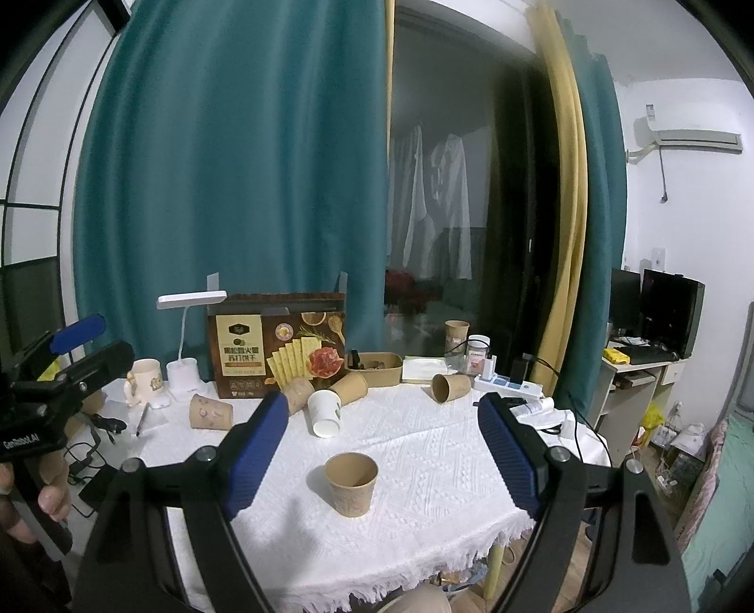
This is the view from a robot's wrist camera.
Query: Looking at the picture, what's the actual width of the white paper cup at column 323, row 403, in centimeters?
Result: Approx. 6.3 centimeters.
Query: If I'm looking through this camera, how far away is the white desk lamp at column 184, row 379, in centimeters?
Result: Approx. 62.1 centimeters.
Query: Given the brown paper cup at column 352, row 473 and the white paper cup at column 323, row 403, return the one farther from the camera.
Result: The white paper cup.
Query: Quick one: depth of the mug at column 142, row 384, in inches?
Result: Approx. 20.6 inches.
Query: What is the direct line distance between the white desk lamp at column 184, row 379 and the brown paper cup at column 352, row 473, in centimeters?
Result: Approx. 53.0 centimeters.
